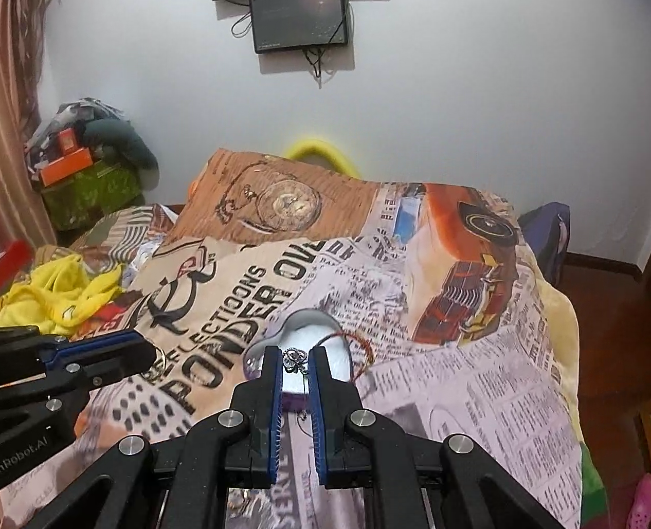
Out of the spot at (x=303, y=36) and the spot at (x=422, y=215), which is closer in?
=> spot at (x=422, y=215)
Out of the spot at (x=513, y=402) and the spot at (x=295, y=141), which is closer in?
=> spot at (x=513, y=402)
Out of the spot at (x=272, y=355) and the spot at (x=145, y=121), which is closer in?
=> spot at (x=272, y=355)
